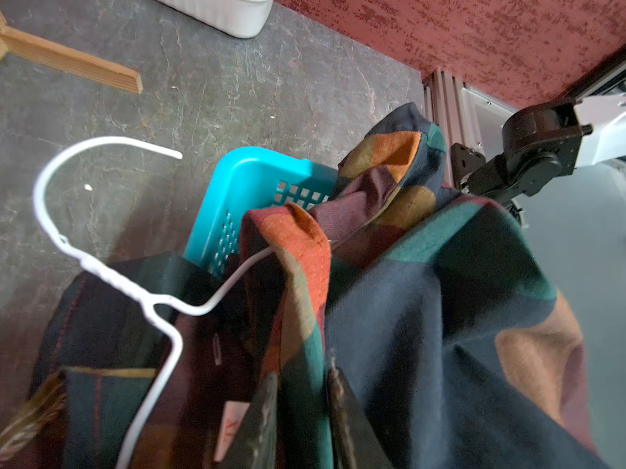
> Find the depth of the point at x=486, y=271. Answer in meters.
0.130 m from the camera.
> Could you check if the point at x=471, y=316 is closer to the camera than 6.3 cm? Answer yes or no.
no
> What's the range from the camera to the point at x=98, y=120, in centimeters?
About 28.2 cm.
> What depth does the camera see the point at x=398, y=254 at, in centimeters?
About 13.2 cm from the camera.
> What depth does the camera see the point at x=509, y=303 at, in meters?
I'd estimate 0.122 m.
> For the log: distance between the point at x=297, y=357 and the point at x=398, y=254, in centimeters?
Looks like 7.2 cm.
